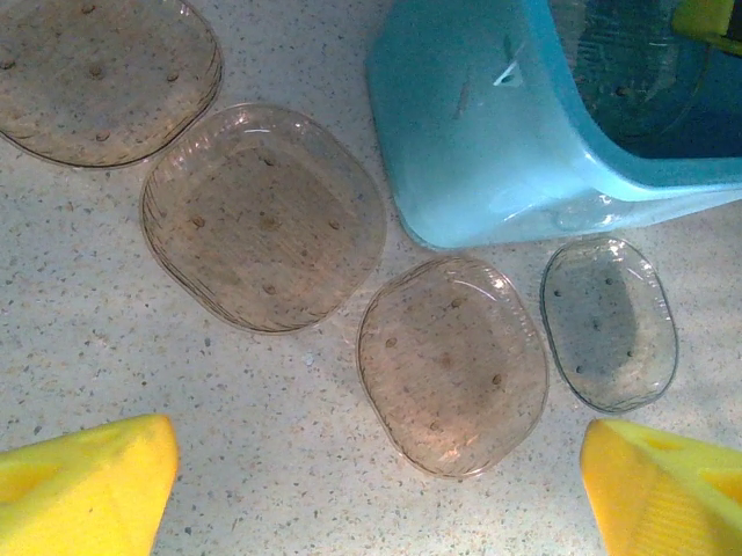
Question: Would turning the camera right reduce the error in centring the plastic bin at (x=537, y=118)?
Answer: yes

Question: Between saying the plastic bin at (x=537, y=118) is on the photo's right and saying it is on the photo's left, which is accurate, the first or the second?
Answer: the first

